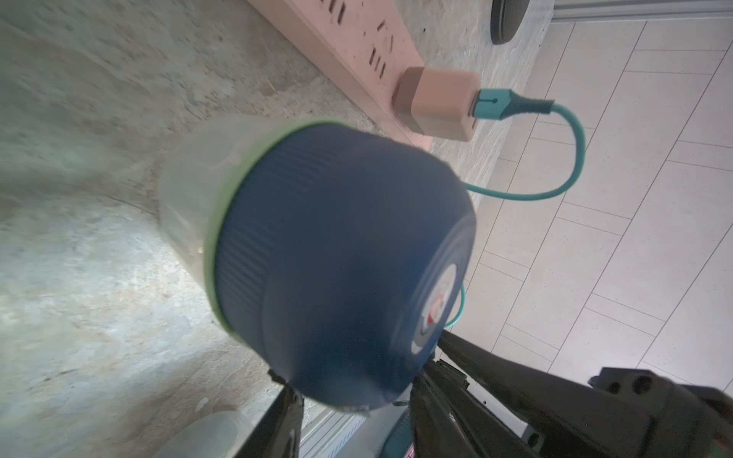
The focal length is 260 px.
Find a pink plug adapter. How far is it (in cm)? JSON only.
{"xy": [436, 94], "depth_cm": 14.9}
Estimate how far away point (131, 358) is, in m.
0.122
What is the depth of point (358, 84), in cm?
13.9
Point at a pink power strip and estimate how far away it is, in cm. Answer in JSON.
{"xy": [352, 37], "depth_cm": 12.3}
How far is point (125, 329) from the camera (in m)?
0.116
